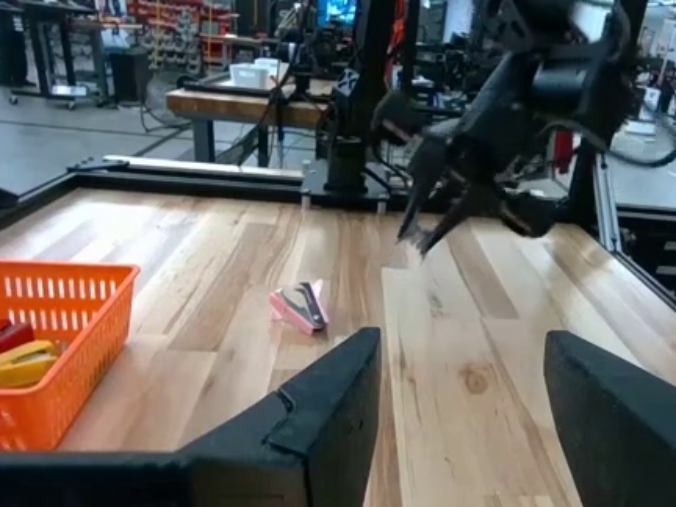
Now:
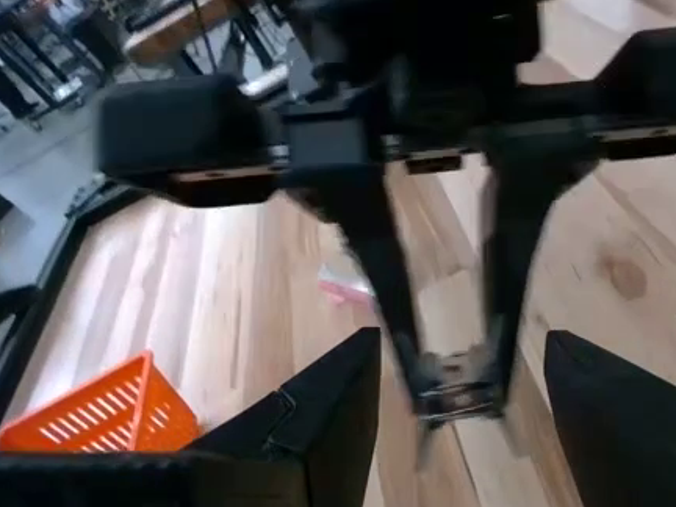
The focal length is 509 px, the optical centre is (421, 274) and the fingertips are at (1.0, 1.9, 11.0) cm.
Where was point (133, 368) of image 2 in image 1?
[116, 272]
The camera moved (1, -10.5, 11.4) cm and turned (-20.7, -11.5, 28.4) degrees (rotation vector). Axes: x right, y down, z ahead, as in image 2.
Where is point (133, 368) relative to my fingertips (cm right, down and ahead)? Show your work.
Match in image 1: (116, 272)
Lens distortion: small
Corrected for the turn = (116, 272) rotated by (20.7, 11.5, -28.4) degrees = (224, 212)
Disparity in y = 212 - 368 = -156 px
Pixels from centre = 212 - 274 = -62 px
Depth = (focal length · move down - pixels from centre · move ahead) / disparity = (509 · (-10.5) - (-62) · 11.4) / (-156) = (-5344.5 - (-706.8)) / (-156) = -4637.7 / (-156) = 29.7 cm
Right of the camera ≈ -17.0 cm
Down from the camera ≈ 5.6 cm
Offset = (right, down, depth) - fingertips = (-17.0, 5.6, 29.7) - (1.0, 1.9, 11.0) = (-18.0, 3.7, 18.7) cm
Would closing now pinch that exact spot? no
